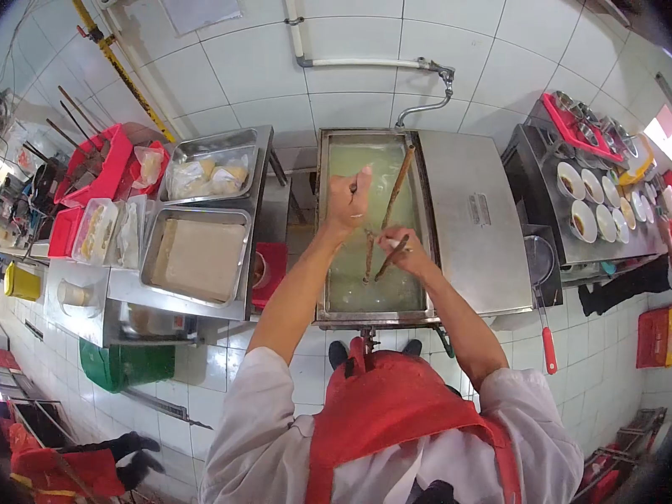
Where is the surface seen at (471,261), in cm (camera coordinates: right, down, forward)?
(37.2, 2.7, 63.9)

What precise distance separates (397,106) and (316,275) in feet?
2.39

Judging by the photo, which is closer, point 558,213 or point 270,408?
point 270,408

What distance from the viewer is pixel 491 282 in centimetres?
61.8

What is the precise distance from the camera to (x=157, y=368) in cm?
117.2

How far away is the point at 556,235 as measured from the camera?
650 millimetres

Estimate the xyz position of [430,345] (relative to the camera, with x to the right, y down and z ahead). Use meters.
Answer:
(0.538, 0.534, 1.331)

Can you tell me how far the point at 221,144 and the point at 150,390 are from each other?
167.5cm

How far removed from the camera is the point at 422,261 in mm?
479

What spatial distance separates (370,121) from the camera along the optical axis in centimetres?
85.3

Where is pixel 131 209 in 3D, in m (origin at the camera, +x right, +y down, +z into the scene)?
(-0.670, -0.136, 0.641)

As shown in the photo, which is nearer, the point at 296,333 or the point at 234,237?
the point at 296,333

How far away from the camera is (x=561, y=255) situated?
2.047ft

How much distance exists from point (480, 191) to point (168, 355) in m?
1.76

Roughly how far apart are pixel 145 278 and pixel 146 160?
0.43 m

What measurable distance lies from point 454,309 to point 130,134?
4.391 ft

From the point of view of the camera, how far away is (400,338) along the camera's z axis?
1.36 metres

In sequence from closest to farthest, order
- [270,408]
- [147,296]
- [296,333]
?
[270,408]
[296,333]
[147,296]

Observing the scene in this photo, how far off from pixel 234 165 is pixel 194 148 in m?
0.28

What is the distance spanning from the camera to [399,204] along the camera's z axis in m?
0.76

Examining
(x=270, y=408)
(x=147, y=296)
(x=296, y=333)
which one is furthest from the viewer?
(x=147, y=296)

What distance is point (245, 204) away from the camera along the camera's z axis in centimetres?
71.2
